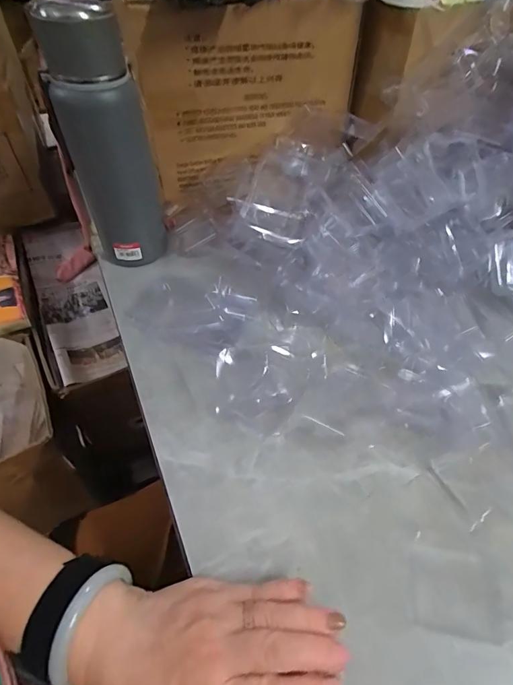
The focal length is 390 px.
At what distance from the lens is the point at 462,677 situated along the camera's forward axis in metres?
0.278

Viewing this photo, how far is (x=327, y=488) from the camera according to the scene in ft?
1.154

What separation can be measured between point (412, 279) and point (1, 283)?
0.910m

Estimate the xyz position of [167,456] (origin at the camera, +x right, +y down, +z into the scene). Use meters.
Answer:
(-0.079, 0.100, 0.371)

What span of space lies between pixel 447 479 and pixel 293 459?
0.460ft

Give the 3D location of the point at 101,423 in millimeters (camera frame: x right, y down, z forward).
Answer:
(-388, 197, 1043)

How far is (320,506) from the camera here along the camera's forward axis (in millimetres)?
343

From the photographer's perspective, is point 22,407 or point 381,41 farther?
point 22,407

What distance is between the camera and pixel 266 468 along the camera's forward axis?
0.364 m

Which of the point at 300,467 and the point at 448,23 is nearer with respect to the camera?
the point at 300,467

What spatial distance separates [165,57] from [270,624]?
21.70 inches

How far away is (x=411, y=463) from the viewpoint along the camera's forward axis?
0.364 m

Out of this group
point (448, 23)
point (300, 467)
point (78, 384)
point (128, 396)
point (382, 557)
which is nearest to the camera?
point (382, 557)

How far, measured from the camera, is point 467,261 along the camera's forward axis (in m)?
0.461

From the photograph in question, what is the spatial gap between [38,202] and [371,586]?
1093mm

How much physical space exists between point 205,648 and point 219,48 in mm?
552

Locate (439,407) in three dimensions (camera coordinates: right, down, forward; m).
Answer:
(0.186, 0.064, 0.387)

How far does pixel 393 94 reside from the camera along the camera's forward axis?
45.2 cm

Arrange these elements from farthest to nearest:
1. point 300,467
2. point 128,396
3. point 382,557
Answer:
point 128,396
point 300,467
point 382,557

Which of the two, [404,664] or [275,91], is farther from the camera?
[275,91]

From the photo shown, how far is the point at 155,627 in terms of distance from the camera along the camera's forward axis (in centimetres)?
27.5

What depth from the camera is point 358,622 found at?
11.52 inches

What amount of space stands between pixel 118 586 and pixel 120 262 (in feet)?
1.212
